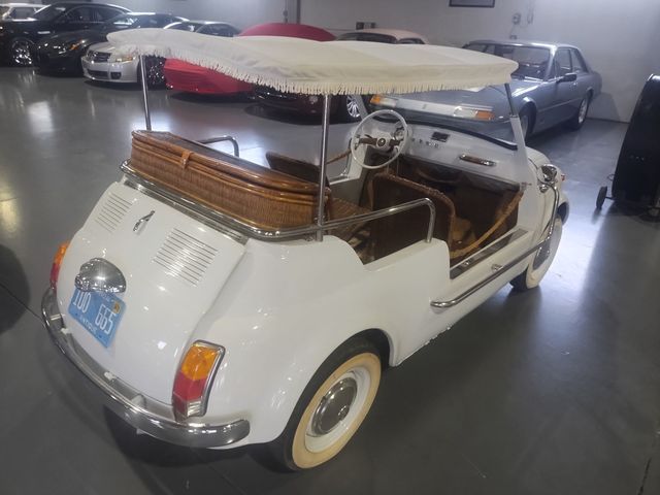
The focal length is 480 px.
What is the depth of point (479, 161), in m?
2.479
